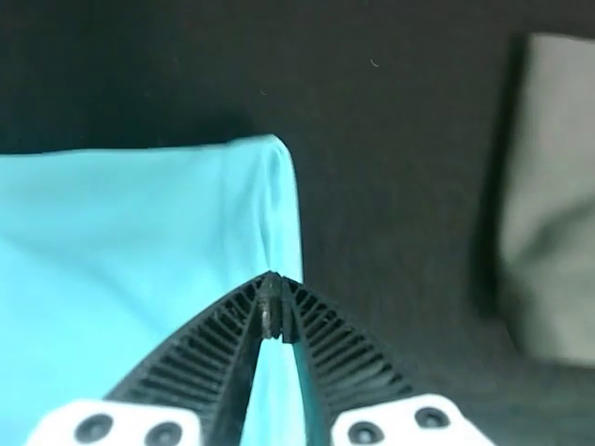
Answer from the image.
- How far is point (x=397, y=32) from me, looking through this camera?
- about 22.4 cm
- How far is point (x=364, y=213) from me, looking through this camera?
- about 21.0 cm
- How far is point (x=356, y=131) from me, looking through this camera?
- about 21.6 cm
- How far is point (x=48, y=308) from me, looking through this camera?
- about 20.2 cm
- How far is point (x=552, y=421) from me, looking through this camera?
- about 19.7 cm
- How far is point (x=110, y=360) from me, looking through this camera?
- about 20.0 cm
